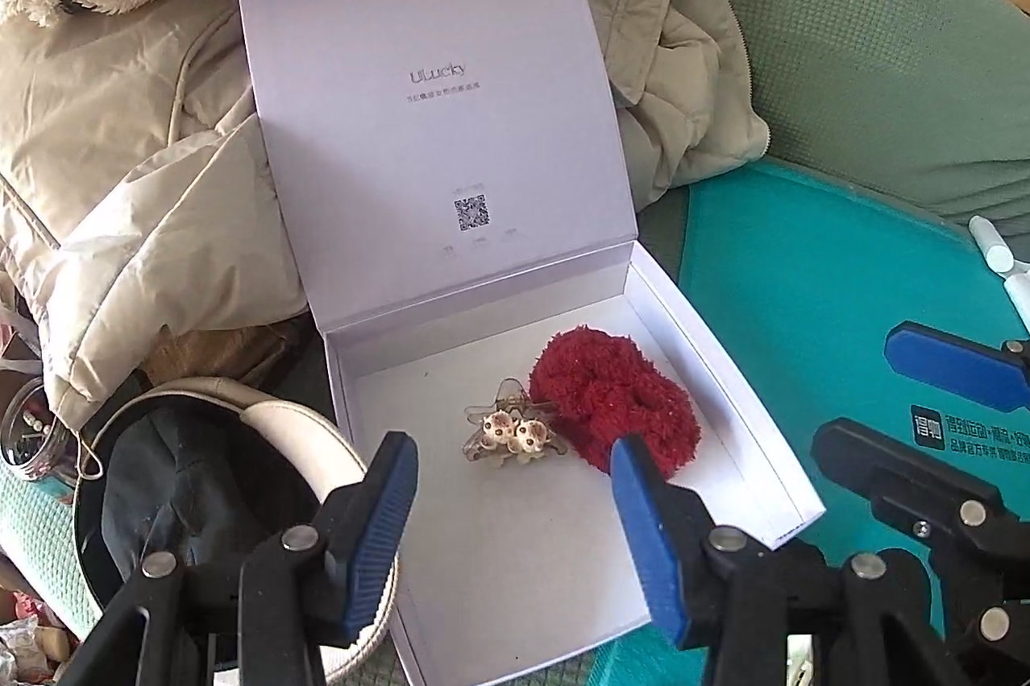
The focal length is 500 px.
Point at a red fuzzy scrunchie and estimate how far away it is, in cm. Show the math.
Position in the image: (604, 390)
Edge pixels: (575, 448), (653, 365)
Size in the image = √((653 − 575)² + (448 − 365)²) = 114 px
Real size ≈ 6.8 cm
Depth = focal length × real size ÷ size in the image = 500 × 6.8 ÷ 114 = 29.8 cm
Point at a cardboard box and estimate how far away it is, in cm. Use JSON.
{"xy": [430, 77], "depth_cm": 27.6}
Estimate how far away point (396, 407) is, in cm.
32.2
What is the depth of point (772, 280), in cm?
39.6
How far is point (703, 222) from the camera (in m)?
0.440
